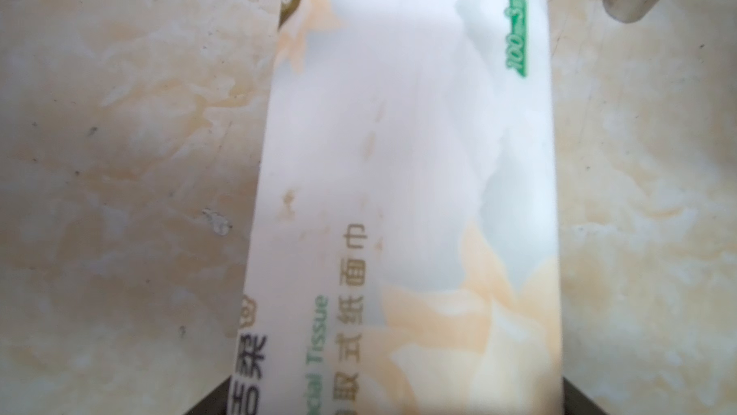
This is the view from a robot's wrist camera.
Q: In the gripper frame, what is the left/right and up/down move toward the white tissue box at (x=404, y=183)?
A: Right: 0.3 cm; up: 6.2 cm
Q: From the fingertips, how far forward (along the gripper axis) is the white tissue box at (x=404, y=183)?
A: About 1.0 cm
